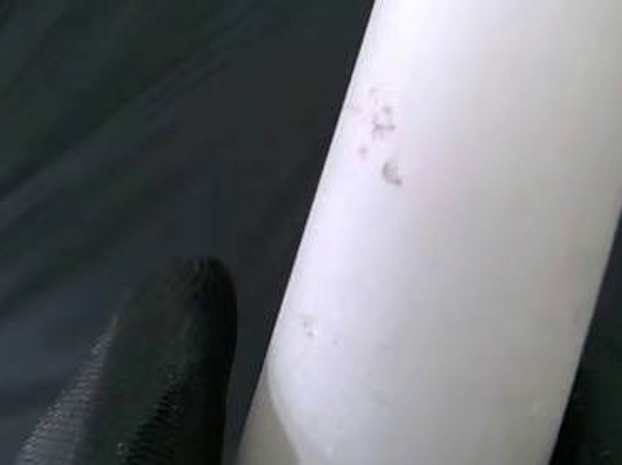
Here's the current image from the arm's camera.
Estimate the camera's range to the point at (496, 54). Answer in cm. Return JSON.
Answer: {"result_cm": 6.4}
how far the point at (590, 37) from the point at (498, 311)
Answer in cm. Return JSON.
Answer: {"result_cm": 2.7}
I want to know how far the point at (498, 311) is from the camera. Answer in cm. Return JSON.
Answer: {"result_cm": 6.2}
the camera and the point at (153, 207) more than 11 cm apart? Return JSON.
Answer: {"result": true}
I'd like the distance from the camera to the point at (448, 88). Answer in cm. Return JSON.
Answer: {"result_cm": 6.4}
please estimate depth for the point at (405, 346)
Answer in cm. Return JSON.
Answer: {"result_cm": 6.2}
